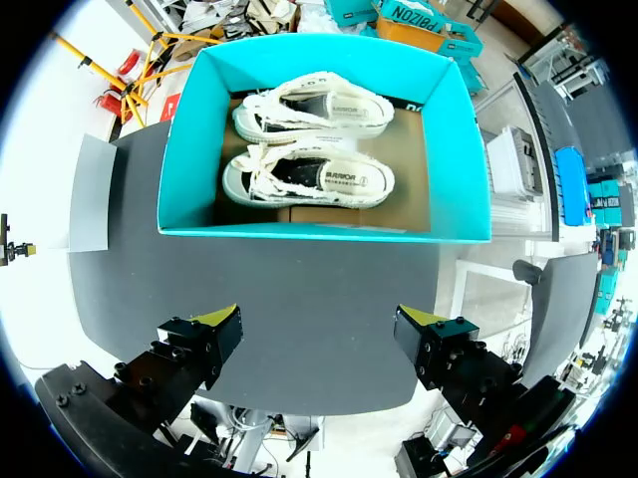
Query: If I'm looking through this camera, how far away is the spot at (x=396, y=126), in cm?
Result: About 34.2 centimetres.
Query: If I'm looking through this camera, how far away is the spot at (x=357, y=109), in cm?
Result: About 30.5 centimetres.
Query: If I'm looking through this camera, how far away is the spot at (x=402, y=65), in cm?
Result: About 23.0 centimetres.
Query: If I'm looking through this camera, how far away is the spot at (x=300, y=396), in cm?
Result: About 35.3 centimetres.
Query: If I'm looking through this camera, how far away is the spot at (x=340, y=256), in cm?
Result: About 35.0 centimetres.
